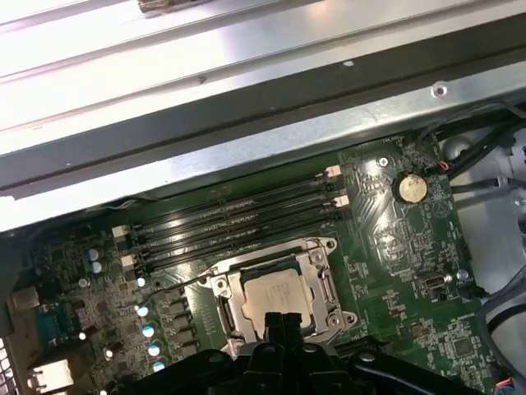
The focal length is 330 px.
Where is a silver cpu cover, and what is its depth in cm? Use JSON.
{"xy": [251, 285], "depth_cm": 22.5}
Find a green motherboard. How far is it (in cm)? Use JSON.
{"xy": [399, 259], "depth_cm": 23.5}
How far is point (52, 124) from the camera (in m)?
0.25
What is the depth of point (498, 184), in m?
0.25
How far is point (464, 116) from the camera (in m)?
0.25
